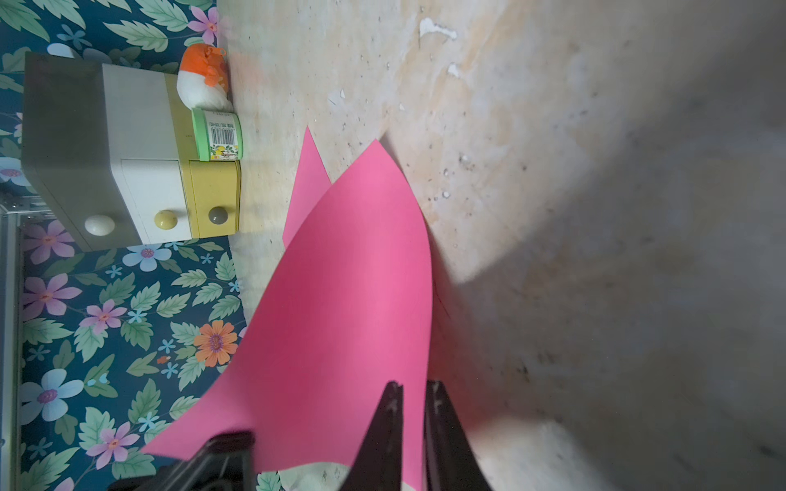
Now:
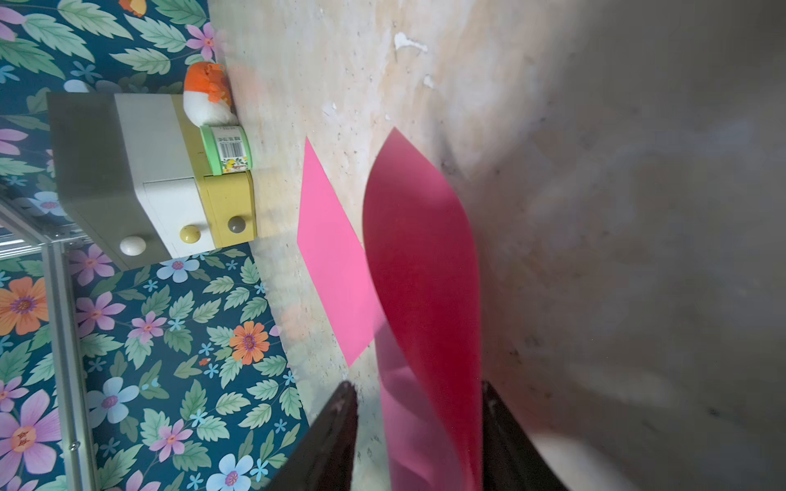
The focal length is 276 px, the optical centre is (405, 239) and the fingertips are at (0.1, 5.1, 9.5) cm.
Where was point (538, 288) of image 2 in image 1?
[560, 298]
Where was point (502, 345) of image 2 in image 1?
[510, 361]
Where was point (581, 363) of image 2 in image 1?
[603, 385]
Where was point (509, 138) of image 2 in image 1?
[542, 132]
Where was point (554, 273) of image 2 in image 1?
[581, 282]
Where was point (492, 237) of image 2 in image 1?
[510, 239]
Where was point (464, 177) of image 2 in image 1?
[485, 173]
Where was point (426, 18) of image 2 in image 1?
[459, 3]
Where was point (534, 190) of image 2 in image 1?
[566, 189]
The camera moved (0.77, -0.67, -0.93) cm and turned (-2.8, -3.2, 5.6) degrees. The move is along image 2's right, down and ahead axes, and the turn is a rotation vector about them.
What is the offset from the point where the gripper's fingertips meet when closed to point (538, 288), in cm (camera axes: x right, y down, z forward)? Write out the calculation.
In image 1: (560, 298)
Lens distortion: small
With the camera's turn undone = (560, 298) rotated by (2.8, 3.2, -5.6) degrees = (584, 269)
Parallax in x = 584 − 538 = 46 px
Pixels from centre = 584 − 405 = 179 px
Depth = (focal length × move right − pixels from centre × move ahead) ÷ parallax = (276 × 0.77 − 179 × (-0.93)) ÷ 46 = (212.52 − (-166.47)) ÷ 46 = 378.99 ÷ 46 = 8.2 cm
Right of the camera = (x − centre x) × depth ÷ focal length = (538 − 405) × 8.2 ÷ 276 = 4.0 cm
Down from the camera = (y − centre y) × depth ÷ focal length = (288 − 239) × 8.2 ÷ 276 = 1.5 cm
Offset = (right, down, depth) − fingertips = (4.0, 1.5, 8.2) − (0.1, 5.1, 9.5) = (3.9, -3.6, -1.3) cm
Is that point where the fingertips would close? no
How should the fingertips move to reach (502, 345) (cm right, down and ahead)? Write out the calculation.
In image 1: (510, 361)
Lens distortion: small
With the camera's turn undone = (510, 361) rotated by (2.8, 3.2, -5.6) degrees = (537, 336)
Parallax in x = 537 − 502 = 35 px
Pixels from centre = 537 − 405 = 132 px
Depth = (focal length × move right − pixels from centre × move ahead) ÷ parallax = (276 × 0.77 − 132 × (-0.93)) ÷ 35 = (212.52 − (-122.76)) ÷ 35 = 335.28 ÷ 35 = 9.6 cm
Right of the camera ≈ 3.4 cm
Down from the camera ≈ 3.5 cm
Offset = (right, down, depth) − fingertips = (3.4, 3.5, 9.6) − (0.1, 5.1, 9.5) = (3.3, -1.6, 0.1) cm
Is that point where the fingertips would close? maybe
